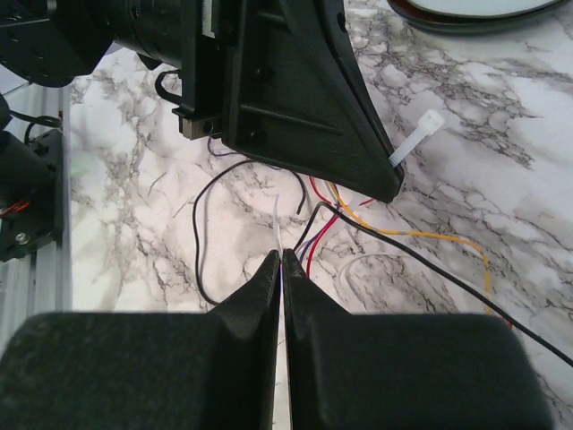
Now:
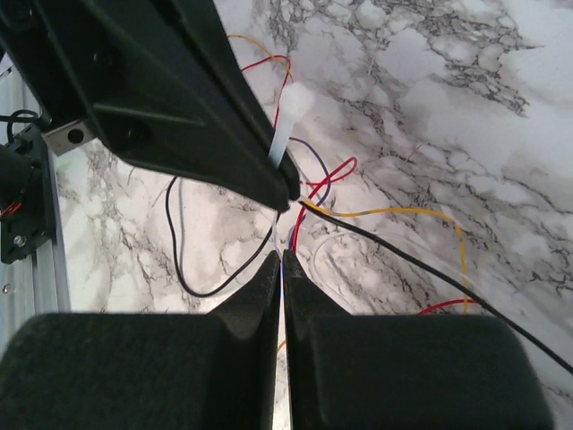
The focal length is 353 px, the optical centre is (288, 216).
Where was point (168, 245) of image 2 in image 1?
[188, 255]
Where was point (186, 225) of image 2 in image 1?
[209, 237]
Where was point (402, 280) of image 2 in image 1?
[426, 300]
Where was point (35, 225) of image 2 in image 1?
[41, 225]
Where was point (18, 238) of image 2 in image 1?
[21, 236]
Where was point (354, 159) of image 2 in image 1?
hidden
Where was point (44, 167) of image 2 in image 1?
[58, 171]
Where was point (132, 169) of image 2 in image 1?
[154, 182]
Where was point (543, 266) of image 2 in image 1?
[556, 294]
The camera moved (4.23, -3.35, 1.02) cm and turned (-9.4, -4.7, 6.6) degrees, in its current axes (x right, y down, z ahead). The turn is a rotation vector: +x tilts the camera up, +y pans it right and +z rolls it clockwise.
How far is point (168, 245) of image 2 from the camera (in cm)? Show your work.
Match in image 1: (188, 255)
Lens distortion: small
Without the rotation = (188, 255) rotated by (9.4, 4.7, -6.6) degrees = (221, 206)
Disparity in x = 221 − 168 = 53 px
Pixels from centre = 221 − 288 = -67 px
Depth = (focal length × move right − pixels from centre × move ahead) ÷ disparity = (353 × 4.23 − (-67) × 1.02) ÷ 53 = (1493.19 − (-68.34)) ÷ 53 = 1561.53 ÷ 53 = 29.5 cm
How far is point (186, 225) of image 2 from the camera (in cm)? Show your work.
Match in image 1: (209, 237)
Lens distortion: small
Without the rotation = (209, 237) rotated by (9.4, 4.7, -6.6) degrees = (238, 186)
Disparity in x = 238 − 186 = 52 px
Pixels from centre = 238 − 288 = -50 px
Depth = (focal length × move right − pixels from centre × move ahead) ÷ disparity = (353 × 4.23 − (-50) × 1.02) ÷ 52 = (1493.19 − (-51)) ÷ 52 = 1544.19 ÷ 52 = 29.7 cm
